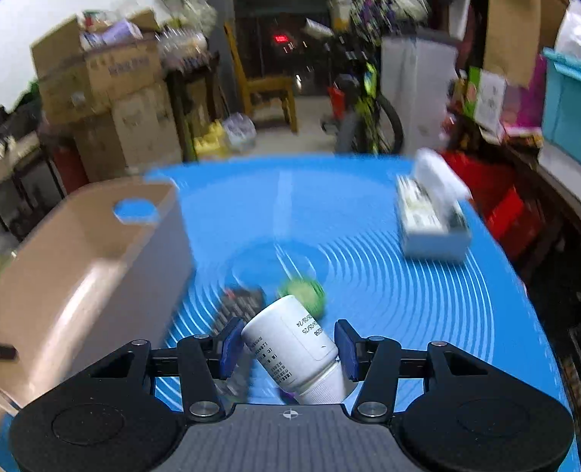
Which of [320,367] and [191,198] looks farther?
[191,198]

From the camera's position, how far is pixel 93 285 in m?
0.341

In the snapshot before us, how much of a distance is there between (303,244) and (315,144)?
1.607 metres

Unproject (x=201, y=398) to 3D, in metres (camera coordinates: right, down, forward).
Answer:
(-0.021, 0.038, 0.058)

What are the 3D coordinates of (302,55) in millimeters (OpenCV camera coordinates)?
(130, -1945, 2624)

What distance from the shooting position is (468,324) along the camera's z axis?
0.852 feet

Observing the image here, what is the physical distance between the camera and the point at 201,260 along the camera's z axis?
14.60 inches

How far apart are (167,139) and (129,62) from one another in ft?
1.349

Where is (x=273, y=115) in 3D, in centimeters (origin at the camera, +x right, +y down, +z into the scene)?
(-15.7, -112.5, 248.3)

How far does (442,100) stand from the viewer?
3.880 ft

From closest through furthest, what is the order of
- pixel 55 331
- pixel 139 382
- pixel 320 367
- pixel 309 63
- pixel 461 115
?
pixel 139 382 → pixel 320 367 → pixel 55 331 → pixel 461 115 → pixel 309 63

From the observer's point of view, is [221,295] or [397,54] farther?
[397,54]

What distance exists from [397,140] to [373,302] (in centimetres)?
133.0

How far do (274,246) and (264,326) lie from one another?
0.263 meters

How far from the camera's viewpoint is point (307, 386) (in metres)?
0.113

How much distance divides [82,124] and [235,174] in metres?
0.736

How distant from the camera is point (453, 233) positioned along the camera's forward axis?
1.012 feet

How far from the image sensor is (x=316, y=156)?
60.1 centimetres

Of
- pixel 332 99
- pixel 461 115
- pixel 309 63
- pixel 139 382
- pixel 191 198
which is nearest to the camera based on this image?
pixel 139 382

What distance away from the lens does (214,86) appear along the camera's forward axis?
1703 mm

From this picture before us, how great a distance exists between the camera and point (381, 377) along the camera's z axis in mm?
68

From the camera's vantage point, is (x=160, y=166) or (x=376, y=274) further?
(x=160, y=166)

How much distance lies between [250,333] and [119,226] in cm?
33.2
